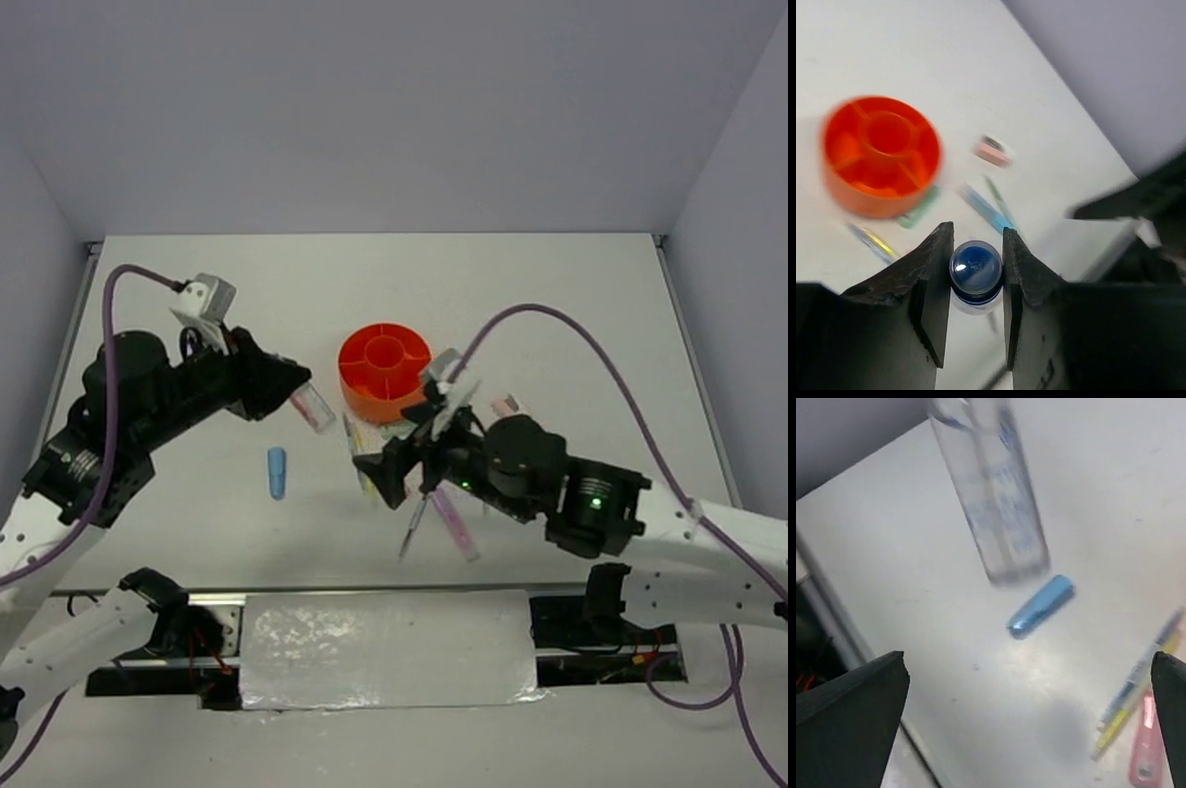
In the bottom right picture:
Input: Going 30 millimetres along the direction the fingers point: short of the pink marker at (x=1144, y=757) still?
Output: yes
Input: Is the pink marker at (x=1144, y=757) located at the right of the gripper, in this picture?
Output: yes
